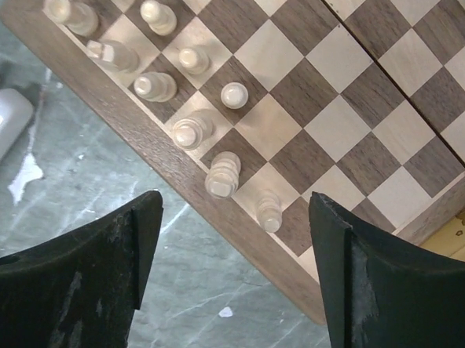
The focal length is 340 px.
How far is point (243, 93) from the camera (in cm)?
18.1
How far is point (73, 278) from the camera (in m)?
0.075
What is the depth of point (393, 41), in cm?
20.2
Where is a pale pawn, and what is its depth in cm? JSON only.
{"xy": [71, 14], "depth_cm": 17.2}
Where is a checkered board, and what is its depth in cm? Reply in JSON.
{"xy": [328, 134], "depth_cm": 21.2}
